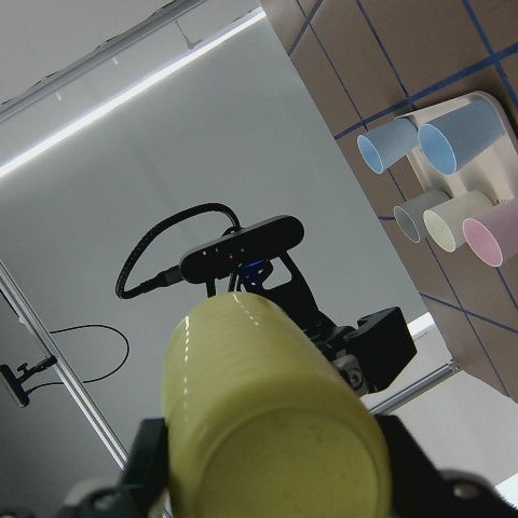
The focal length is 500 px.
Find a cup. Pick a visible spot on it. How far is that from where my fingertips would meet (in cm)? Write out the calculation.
Where the fingertips would meet: at (270, 439), depth ≈ 16.0 cm
Cup: at (390, 140), depth ≈ 85.2 cm
Forward = object depth - fingertip depth = 85.2 - 16.0 = 69.2 cm
Right of the fingertips ≈ 25.4 cm
Down from the fingertips ≈ -25.8 cm
Total distance = √(forward² + right² + down²) = √(69.2² + 25.4² + (-25.8)²) = 78.1 cm
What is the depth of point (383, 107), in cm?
93.8
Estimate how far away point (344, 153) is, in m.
1.29
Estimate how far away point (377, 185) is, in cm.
119.8
